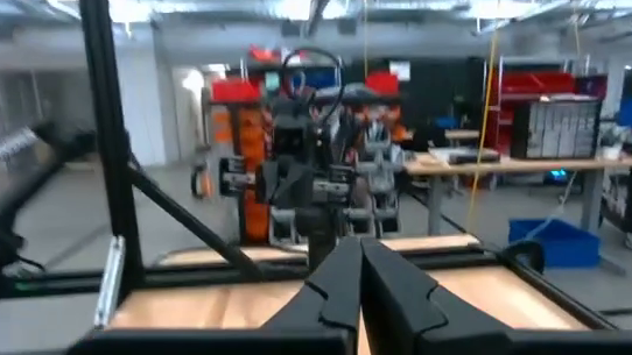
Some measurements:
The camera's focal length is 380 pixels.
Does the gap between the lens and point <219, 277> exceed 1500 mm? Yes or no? no
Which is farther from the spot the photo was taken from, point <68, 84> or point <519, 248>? point <68, 84>
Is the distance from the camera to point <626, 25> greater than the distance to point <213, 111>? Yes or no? yes
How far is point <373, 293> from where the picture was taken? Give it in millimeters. 82 mm
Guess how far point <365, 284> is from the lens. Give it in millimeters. 84 mm
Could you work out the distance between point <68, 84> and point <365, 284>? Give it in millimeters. 5193 mm
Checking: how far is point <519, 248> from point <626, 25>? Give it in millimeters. 5175 mm
